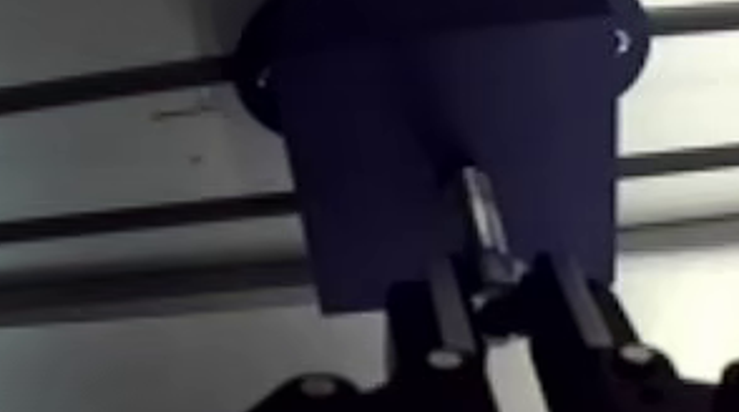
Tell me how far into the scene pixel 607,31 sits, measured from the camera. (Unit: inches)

About 7.8 inches.

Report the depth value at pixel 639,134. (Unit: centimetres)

29.3 centimetres, roughly.

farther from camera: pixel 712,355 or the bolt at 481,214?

The farther one is pixel 712,355.

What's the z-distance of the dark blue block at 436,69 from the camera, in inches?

Looks like 8.0 inches.

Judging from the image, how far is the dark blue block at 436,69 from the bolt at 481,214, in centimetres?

It's about 3.3 centimetres.

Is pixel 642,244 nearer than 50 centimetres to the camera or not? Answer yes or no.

yes

